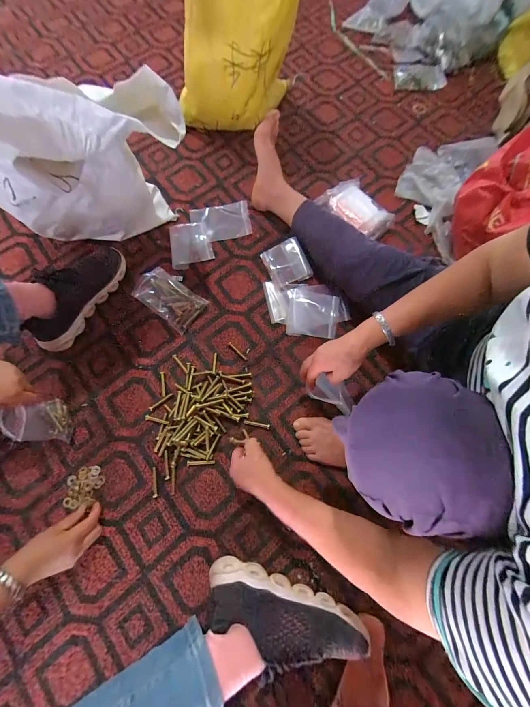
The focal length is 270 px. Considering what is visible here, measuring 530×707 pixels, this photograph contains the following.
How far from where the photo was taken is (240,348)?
0.60m

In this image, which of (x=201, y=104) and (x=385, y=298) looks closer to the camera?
(x=385, y=298)

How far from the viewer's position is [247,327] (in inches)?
24.30

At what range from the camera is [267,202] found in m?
0.68

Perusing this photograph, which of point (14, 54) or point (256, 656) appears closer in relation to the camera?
point (256, 656)

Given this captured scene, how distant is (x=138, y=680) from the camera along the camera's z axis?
1.195 ft

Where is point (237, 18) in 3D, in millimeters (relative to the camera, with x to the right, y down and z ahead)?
(-58, -710, 577)

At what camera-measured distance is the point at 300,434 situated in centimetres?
54.6

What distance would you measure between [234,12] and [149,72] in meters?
0.37

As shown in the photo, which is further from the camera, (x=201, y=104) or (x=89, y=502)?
(x=201, y=104)

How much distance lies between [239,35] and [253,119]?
173mm

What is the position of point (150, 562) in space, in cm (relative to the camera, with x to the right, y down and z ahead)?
(-20.7, 37.6, 49.1)

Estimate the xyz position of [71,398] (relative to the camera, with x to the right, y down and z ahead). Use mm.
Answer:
(-401, 93, 564)

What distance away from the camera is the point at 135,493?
521 mm

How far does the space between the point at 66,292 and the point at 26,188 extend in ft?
0.85

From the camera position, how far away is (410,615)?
279 mm

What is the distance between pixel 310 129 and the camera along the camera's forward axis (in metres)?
0.80

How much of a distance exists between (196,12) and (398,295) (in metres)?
0.74

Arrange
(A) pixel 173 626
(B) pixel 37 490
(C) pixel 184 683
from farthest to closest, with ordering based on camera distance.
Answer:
1. (B) pixel 37 490
2. (A) pixel 173 626
3. (C) pixel 184 683

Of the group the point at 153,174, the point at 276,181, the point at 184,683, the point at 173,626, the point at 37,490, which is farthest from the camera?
the point at 153,174

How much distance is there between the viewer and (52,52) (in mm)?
861

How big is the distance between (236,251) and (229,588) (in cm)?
66.3

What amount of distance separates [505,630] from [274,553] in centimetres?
39.2
